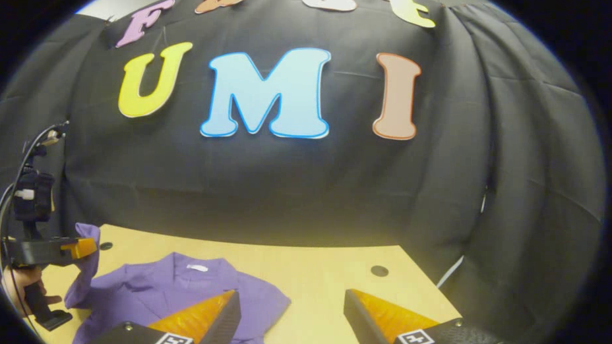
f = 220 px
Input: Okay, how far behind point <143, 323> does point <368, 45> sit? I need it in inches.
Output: Point <368, 45> sits 13.3 inches further back.
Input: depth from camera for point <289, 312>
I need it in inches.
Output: Roughly 12.8 inches from the viewpoint.
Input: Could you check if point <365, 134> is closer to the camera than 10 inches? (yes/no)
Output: no
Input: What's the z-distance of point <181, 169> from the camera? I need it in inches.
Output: Point <181, 169> sits about 21.8 inches away.
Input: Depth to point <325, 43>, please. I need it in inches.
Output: Around 20.3 inches.
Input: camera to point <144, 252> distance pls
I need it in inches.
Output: About 17.4 inches.
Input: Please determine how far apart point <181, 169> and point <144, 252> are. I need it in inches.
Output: About 12.2 inches, straight-line.
